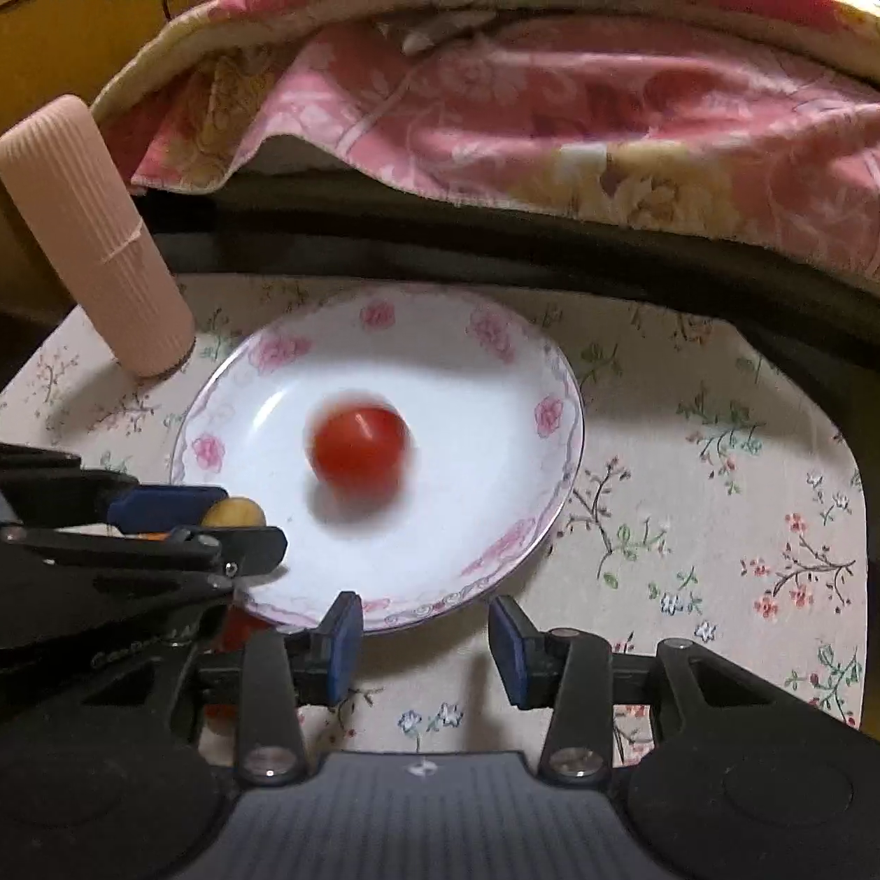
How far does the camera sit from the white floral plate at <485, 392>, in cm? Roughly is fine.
25 centimeters
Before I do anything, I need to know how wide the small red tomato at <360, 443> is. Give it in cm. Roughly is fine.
4 centimeters
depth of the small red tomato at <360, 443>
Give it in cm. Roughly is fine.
21 centimeters
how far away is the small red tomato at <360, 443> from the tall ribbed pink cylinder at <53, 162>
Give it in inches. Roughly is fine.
8 inches
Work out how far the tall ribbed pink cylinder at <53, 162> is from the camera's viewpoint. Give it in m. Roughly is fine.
0.17 meters
